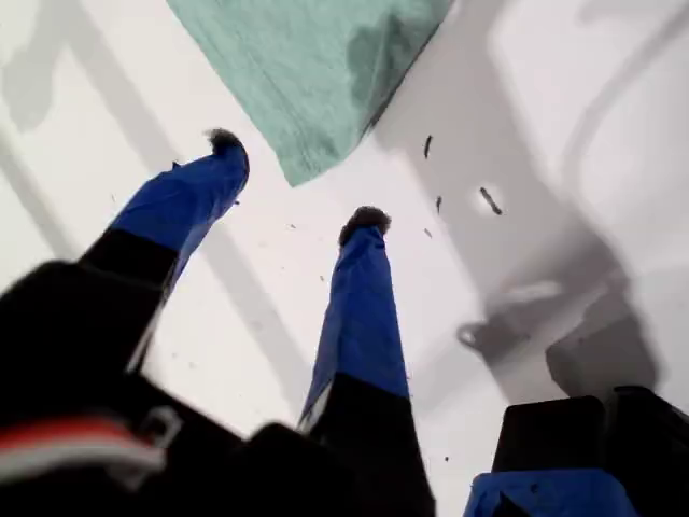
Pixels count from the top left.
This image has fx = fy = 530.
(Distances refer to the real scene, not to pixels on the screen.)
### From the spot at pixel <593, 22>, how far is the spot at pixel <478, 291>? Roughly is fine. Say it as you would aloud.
thirteen centimetres

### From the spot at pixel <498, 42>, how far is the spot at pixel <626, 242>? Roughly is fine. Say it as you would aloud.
ten centimetres

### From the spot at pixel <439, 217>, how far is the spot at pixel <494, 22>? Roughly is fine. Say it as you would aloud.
nine centimetres

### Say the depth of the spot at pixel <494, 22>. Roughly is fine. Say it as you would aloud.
twenty-one centimetres

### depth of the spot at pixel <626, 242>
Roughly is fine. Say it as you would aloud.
twenty-two centimetres

